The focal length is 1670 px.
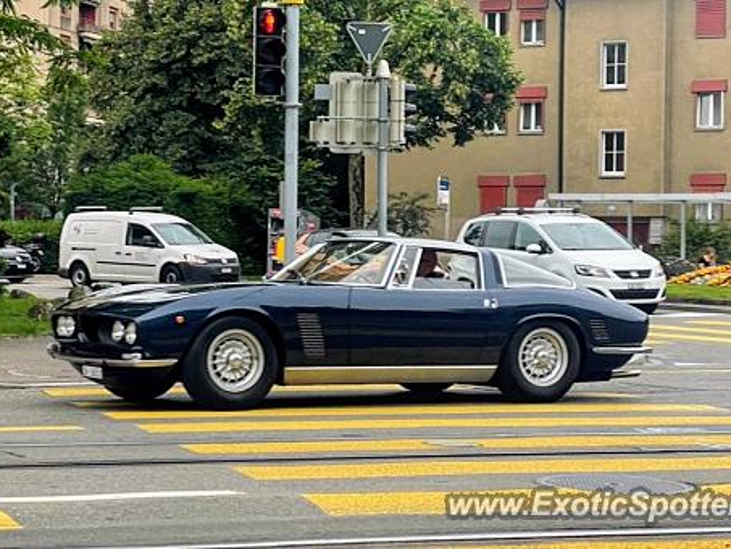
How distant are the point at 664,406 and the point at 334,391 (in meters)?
3.16

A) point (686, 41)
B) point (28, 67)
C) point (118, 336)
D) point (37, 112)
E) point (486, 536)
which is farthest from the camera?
point (37, 112)

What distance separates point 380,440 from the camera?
38.7 feet

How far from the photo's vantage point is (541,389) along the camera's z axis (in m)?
14.8

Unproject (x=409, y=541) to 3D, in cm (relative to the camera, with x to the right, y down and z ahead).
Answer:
(21, 126, 790)

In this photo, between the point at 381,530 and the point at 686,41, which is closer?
the point at 381,530

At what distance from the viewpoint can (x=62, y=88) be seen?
991 inches

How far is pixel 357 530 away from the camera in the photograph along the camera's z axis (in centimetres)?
813

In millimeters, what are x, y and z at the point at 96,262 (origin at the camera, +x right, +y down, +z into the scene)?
(-6482, -291, 40087)

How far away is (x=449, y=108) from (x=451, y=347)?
142ft

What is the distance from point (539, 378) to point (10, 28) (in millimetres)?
11035

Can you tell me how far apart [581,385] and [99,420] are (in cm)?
621

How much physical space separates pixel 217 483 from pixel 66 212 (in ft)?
141

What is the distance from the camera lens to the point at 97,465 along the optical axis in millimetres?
10100

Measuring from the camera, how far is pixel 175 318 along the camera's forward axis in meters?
13.0

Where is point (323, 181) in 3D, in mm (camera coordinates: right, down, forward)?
(-1415, -3129, 56389)

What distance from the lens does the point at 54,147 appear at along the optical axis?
74022 mm

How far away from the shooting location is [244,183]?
53.8 metres

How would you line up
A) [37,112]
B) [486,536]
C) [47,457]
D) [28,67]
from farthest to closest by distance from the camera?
1. [37,112]
2. [28,67]
3. [47,457]
4. [486,536]

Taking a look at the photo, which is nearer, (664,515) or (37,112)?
(664,515)

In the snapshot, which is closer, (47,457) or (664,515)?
(664,515)

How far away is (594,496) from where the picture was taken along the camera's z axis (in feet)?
30.4

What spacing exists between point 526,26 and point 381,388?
47.6 meters
